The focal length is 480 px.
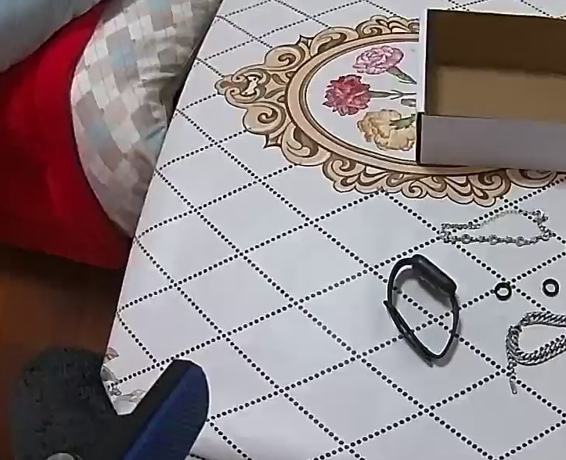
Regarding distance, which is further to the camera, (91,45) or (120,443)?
(91,45)

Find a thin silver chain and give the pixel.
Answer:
[497,229]

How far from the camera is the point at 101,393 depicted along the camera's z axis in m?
0.366

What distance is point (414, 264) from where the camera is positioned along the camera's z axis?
0.334 m

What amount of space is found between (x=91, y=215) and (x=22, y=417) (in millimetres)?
281

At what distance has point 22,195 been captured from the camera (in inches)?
23.63

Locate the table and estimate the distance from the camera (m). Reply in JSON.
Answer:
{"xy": [258, 318], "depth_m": 0.359}

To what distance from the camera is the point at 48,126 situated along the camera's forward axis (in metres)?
0.481

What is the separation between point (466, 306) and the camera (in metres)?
0.325

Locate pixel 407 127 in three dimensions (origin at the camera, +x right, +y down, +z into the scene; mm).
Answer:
(105, -89, 395)

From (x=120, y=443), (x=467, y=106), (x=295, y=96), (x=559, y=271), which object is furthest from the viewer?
(x=295, y=96)

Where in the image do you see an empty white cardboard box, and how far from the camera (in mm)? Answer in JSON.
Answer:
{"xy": [524, 98], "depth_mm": 377}

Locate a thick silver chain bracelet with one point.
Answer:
(552,337)

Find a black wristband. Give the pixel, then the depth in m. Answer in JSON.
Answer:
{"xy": [424, 310], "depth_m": 0.331}

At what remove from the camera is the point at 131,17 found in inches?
19.58

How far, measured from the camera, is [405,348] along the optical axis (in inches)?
12.75

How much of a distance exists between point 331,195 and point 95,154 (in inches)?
10.62

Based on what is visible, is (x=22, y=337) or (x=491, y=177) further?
(x=22, y=337)

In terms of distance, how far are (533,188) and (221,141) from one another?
0.899ft

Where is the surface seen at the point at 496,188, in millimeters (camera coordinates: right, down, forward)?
(169, -33, 354)

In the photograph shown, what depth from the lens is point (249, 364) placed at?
347 mm
